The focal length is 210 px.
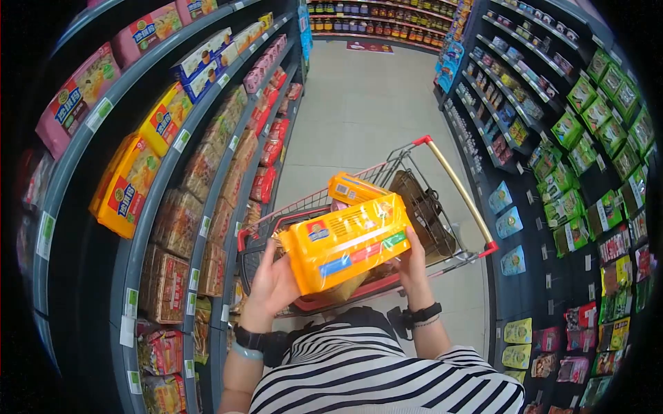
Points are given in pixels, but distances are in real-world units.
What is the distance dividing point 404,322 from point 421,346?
7.1cm

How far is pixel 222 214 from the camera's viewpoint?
2.839 feet

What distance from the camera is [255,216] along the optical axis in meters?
1.163

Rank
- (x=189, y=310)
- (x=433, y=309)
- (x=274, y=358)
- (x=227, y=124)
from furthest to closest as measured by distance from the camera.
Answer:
(x=227, y=124), (x=189, y=310), (x=433, y=309), (x=274, y=358)

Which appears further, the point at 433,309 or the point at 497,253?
the point at 497,253

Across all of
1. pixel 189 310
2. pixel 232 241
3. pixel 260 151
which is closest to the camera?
pixel 189 310

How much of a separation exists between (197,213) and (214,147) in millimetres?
264

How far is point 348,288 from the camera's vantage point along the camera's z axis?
54.6cm

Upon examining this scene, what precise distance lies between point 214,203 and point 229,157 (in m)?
0.218

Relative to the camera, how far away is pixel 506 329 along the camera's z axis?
87.5 cm

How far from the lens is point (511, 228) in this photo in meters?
1.073

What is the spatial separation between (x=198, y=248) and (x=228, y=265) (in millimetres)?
258

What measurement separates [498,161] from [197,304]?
1.955 meters

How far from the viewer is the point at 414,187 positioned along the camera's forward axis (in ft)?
2.330

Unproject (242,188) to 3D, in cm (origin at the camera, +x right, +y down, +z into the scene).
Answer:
(-49.8, -9.4, 102.0)

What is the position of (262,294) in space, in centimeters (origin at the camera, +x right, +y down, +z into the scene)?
(-12.5, 14.3, 31.2)

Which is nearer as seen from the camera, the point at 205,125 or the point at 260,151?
the point at 205,125

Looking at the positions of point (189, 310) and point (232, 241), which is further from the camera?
point (232, 241)

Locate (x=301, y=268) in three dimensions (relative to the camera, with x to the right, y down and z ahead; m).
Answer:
(-0.061, 0.102, 0.337)

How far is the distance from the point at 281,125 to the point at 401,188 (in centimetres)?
112.3

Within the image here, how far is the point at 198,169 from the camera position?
0.633 meters

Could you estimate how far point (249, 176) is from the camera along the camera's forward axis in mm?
1066

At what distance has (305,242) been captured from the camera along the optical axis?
0.349 metres
